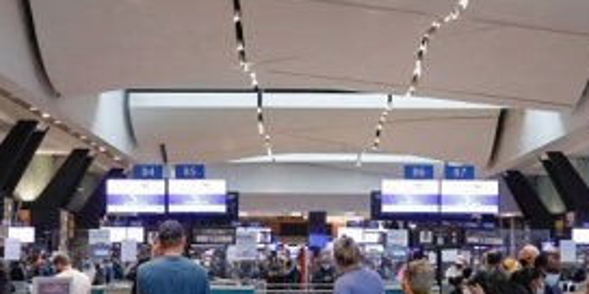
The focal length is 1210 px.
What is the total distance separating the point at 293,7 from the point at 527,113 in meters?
17.4

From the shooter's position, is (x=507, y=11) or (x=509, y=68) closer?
(x=507, y=11)

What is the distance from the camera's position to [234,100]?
33355mm

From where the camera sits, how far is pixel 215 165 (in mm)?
54845

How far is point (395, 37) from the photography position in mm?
21080

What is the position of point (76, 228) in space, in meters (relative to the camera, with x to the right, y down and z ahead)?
(-7.32, 2.73, 40.40)

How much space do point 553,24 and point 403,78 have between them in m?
6.83

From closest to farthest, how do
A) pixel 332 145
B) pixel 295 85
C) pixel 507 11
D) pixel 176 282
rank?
pixel 176 282 → pixel 507 11 → pixel 295 85 → pixel 332 145

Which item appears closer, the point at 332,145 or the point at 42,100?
the point at 42,100

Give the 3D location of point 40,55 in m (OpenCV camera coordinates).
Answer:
(-4.72, -1.70, 22.41)

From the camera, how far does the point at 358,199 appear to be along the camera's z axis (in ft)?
185

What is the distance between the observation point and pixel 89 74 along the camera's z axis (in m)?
23.4

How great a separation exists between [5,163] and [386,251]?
949 centimetres

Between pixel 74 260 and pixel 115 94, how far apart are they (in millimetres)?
5511

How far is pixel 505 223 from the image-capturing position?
44172 mm

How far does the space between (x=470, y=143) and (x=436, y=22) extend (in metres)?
20.0

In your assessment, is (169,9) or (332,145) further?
(332,145)

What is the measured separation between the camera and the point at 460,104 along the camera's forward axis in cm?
3386

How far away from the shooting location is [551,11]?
58.6 ft

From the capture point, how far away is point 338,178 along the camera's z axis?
185 feet

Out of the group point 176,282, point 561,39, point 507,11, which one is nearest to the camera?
point 176,282

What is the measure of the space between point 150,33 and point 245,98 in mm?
12709

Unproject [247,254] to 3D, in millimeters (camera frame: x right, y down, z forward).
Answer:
(-841, 1936, 21704)
